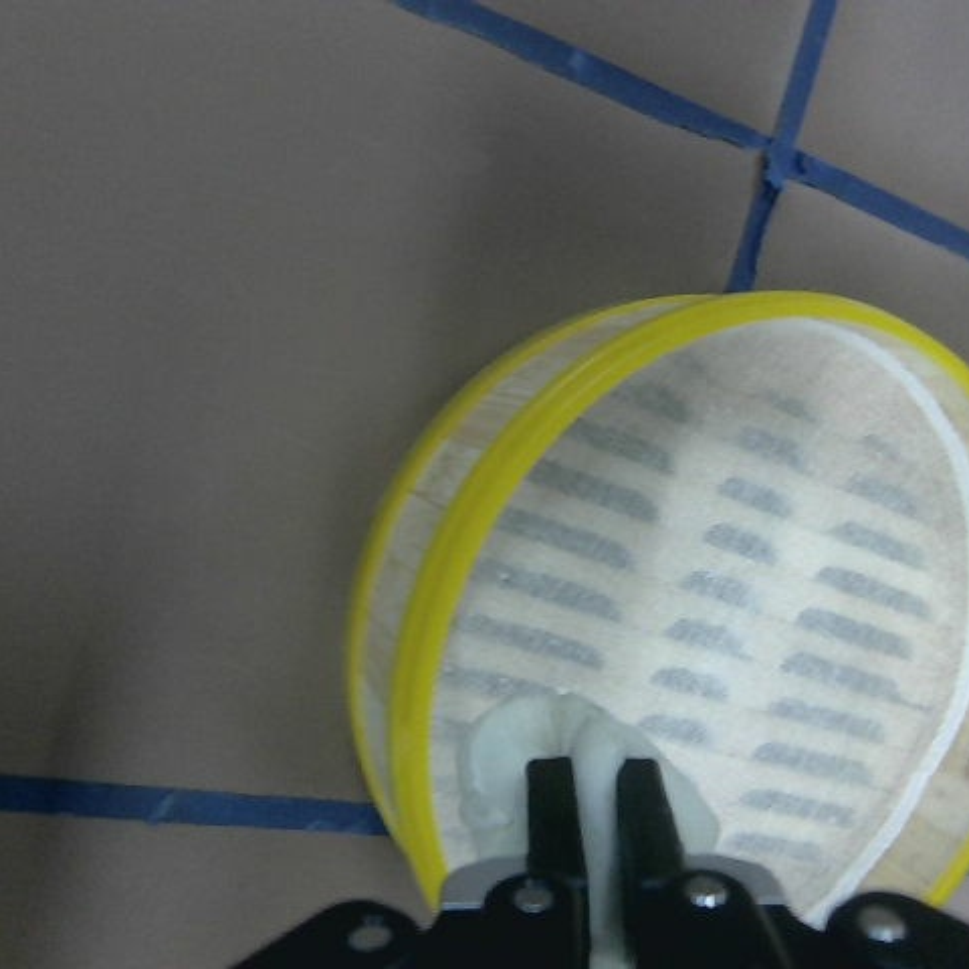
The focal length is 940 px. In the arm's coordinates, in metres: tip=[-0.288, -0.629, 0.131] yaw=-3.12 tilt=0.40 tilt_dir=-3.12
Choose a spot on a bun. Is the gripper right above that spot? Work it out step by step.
Bun: at (519, 745)
Spot straight below the gripper: (387, 633)
Error right in the picture ≈ -0.007 m, ignoring height (the point only appears right of the landing spot because of the viewpoint)
Error up in the picture ≈ 0.011 m, ignoring height (the point only appears below the landing spot because of the viewpoint)
Picture right, in the arm's axes = (cos(yaw), sin(yaw)) = (cos(-3.12), sin(-3.12)) = (-1.000, -0.022)
Picture up, in the arm's axes = (-sin(yaw), cos(yaw)) = (0.022, -1.000)
Move = error right × picture right + error up × picture up = -0.007 × (-1.000, -0.022) + 0.011 × (0.022, -1.000) = (0.007, -0.011) m
New position = tip + move = (-0.288, -0.629) + (0.007, -0.011) = (-0.281, -0.640) m
Distance to move = √(0.007² + (-0.011)²) = 0.013 m
Lined up (within 0.02 m)? 0.013 < 0.02, so yes
